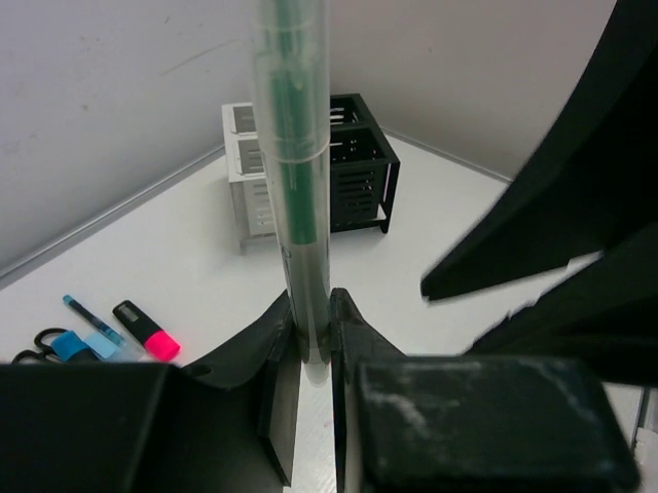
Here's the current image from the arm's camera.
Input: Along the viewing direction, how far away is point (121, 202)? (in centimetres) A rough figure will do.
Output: It's roughly 66 cm from the lens.
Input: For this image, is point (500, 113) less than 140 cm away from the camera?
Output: yes
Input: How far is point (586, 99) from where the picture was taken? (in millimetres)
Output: About 122 mm.
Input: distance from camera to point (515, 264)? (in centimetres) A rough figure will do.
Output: That's 15 cm.
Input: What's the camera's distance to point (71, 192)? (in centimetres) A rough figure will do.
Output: Roughly 60 cm from the viewpoint.
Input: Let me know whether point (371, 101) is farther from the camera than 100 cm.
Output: no
